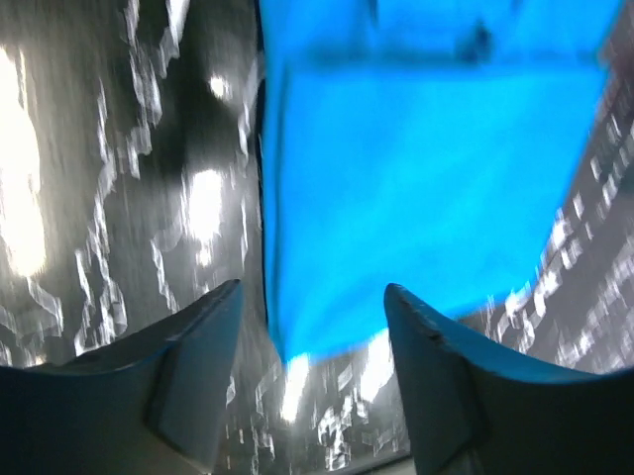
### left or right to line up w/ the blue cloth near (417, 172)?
Right

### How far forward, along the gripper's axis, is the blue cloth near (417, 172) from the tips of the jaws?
9.6cm

